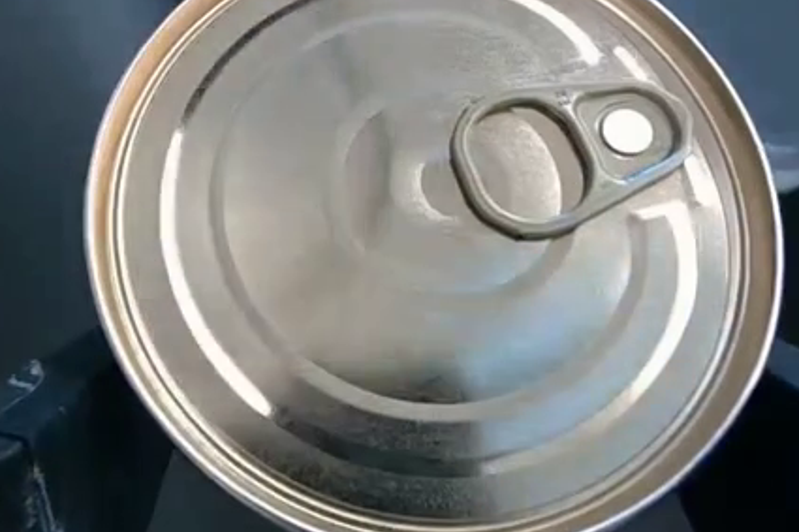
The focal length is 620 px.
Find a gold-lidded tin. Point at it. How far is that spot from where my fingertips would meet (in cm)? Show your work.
Where the fingertips would meet: at (426, 321), depth ≈ 10.9 cm
Gold-lidded tin: at (435, 226), depth ≈ 7.9 cm
Forward = object depth - fingertip depth = 7.9 - 10.9 = -3.0 cm
Right of the fingertips ≈ -0.2 cm
Down from the fingertips ≈ -1.7 cm
Total distance = sqrt(forward^2 + right^2 + down^2) = sqrt((-3.0)^2 + (-0.2)^2 + (-1.7)^2) = 3.5 cm
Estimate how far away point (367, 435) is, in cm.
7.3
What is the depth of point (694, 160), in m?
0.085
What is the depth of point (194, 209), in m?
0.081
